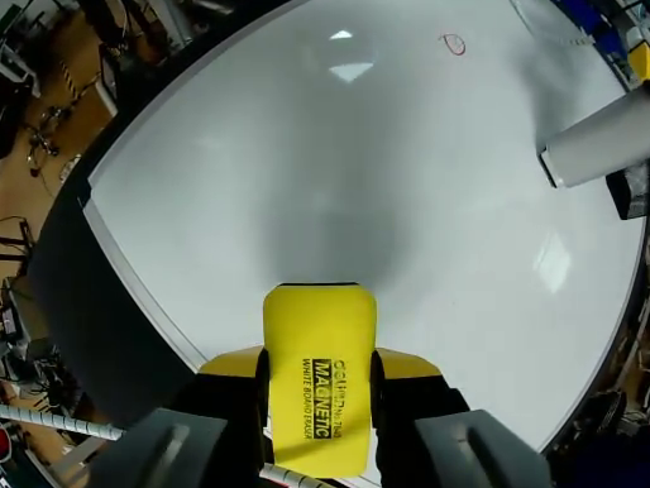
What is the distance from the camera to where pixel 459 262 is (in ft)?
0.597

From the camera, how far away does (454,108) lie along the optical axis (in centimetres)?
19.0

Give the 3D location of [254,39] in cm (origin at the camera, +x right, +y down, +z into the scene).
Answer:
(-6.6, -19.3, 19.1)

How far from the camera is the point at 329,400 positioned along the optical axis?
9.7 cm

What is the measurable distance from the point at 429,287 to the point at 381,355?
0.328 ft

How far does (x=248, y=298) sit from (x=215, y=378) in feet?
0.338

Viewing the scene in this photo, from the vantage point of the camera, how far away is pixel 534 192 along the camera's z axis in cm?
18.7

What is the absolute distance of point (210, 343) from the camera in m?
0.175

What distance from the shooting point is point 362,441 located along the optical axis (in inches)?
3.72

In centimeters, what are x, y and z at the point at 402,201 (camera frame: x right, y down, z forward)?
(5.6, -3.0, 18.4)

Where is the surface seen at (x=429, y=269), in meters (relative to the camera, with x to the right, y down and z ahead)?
(0.075, 0.019, 0.181)

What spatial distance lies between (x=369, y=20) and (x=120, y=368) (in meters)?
0.412

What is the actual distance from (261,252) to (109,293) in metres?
0.151

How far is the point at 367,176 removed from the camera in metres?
0.184

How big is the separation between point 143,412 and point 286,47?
1.194 ft

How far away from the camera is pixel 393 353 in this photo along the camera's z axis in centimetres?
9.9

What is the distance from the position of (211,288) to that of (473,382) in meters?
0.222

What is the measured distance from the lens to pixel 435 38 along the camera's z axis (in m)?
0.195
